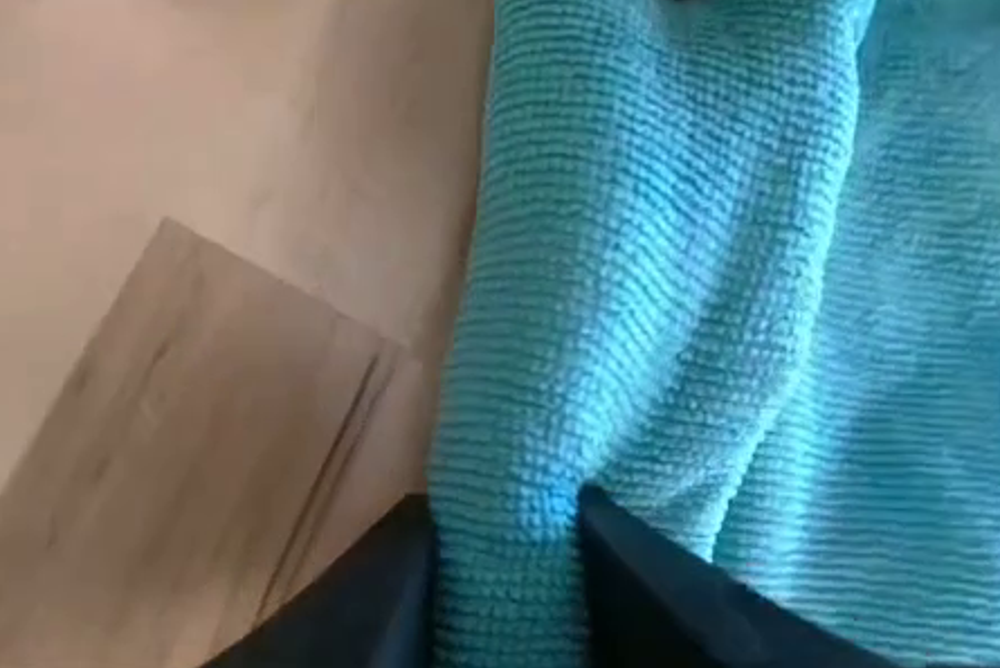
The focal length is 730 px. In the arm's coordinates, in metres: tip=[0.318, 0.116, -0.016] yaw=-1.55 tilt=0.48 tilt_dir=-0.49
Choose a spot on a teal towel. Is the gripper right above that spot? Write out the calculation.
Teal towel: at (774, 194)
Going straight down, the gripper lands at: (496, 522)
Gap right in the image ≈ 0.040 m
Gap up in the image ≈ 0.049 m
Image right, in the arm's axes = (cos(yaw), sin(yaw)) = (cos(-1.55), sin(-1.55)) = (0.021, -1.000)
Image up, in the arm's axes = (-sin(yaw), cos(yaw)) = (1.000, 0.021)
Move = gap right × image right + gap up × image up = 0.040 × (0.021, -1.000) + 0.049 × (1.000, 0.021) = (0.050, -0.039) m
Target = tip + move = (0.318, 0.116) + (0.050, -0.039) = (0.368, 0.077) m
Distance to move = √(0.050² + (-0.039)²) = 0.063 m
Lined up (within 0.02 m)? 0.063 ≥ 0.02, so no
